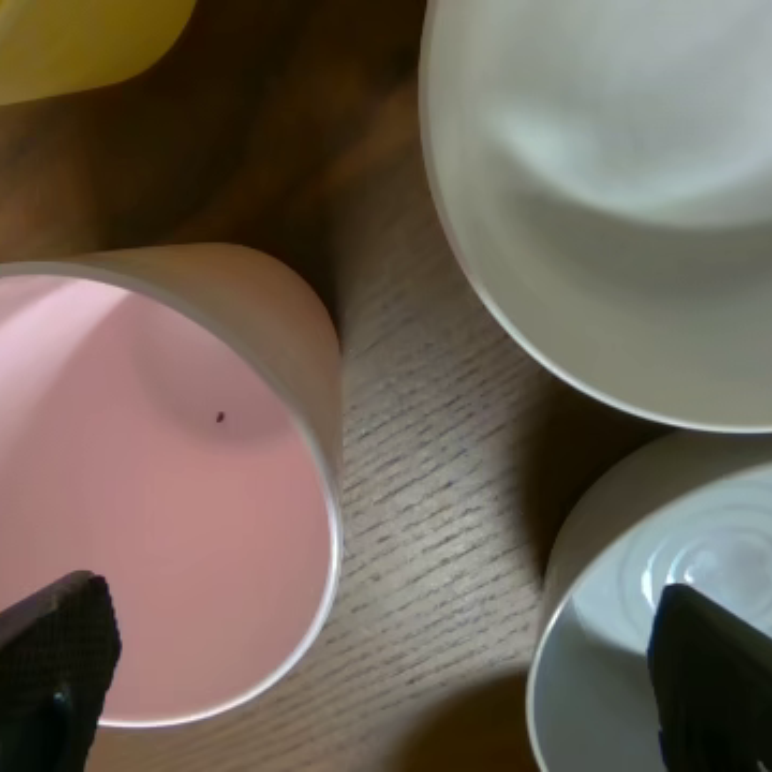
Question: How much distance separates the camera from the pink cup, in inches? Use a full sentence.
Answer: From where the picture was taken, the pink cup is about 6.4 inches away.

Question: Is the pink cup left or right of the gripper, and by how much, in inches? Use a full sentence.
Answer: The arm's lateral step to align the jaws with the pink cup is 2.6 inches left.

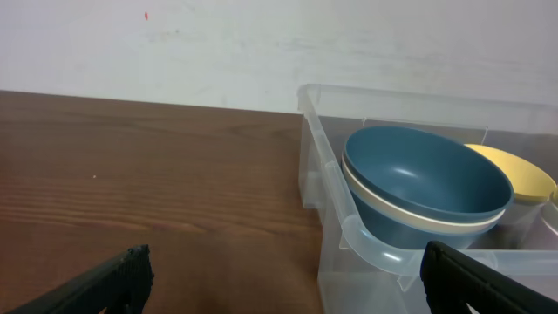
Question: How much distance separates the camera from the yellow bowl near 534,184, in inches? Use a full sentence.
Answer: From where the picture was taken, the yellow bowl near 534,184 is about 13.9 inches away.

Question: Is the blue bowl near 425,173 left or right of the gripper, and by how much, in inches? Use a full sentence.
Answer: The arm's lateral step to align the jaws with the blue bowl near 425,173 is 7.1 inches right.

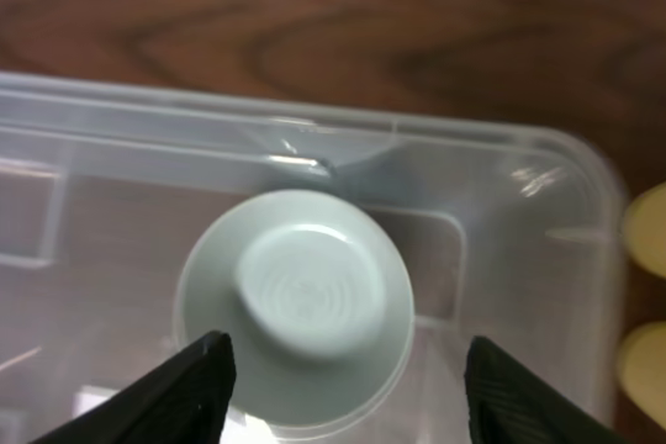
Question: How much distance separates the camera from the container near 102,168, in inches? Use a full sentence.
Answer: From where the picture was taken, the container near 102,168 is about 10.7 inches away.

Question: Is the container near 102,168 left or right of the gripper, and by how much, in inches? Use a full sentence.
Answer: The arm's lateral step to align the jaws with the container near 102,168 is 6.5 inches left.

